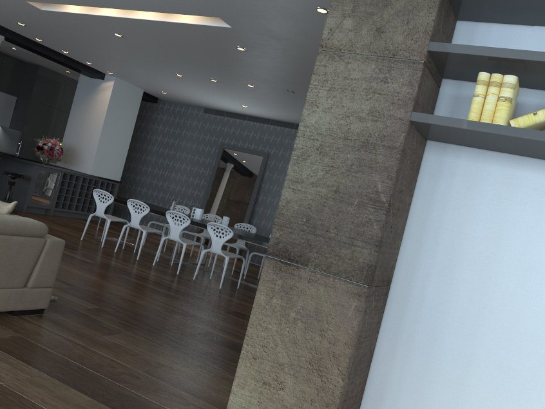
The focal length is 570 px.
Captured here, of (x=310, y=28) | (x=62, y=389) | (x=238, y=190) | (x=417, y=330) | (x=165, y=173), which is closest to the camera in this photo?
(x=417, y=330)

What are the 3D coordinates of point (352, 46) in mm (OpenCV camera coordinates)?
(370, -728, 2628)

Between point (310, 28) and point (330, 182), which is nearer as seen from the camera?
point (330, 182)

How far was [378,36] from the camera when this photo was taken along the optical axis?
8.46ft

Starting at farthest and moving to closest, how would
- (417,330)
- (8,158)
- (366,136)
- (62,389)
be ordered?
(8,158)
(62,389)
(417,330)
(366,136)

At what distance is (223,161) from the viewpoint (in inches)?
483

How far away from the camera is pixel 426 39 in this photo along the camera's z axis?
249 centimetres

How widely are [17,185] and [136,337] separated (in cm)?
721

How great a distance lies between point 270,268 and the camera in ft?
8.79

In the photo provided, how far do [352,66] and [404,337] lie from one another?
1315mm

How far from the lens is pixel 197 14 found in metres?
5.95

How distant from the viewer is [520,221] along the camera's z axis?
8.62 feet

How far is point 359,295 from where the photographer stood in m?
2.49

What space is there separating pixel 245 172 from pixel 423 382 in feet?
31.1

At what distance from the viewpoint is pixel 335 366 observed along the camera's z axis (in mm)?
2495

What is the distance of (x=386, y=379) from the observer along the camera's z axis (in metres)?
2.80

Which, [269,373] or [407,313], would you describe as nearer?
[269,373]

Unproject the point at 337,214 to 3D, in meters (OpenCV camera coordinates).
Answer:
(0.29, 0.05, 2.57)

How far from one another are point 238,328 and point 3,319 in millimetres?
2276

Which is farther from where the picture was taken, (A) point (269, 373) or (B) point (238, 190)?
(B) point (238, 190)

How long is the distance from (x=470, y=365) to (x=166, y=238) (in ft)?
19.5

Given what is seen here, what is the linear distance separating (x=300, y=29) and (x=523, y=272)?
374 centimetres

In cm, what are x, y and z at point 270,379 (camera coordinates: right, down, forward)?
(-1, 79, 262)
